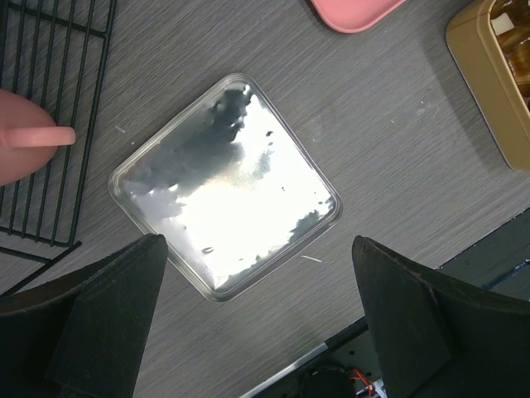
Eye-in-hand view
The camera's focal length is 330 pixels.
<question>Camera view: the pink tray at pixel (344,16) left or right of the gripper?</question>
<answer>My answer: right.</answer>
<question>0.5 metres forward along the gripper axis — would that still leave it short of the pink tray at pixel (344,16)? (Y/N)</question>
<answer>N</answer>
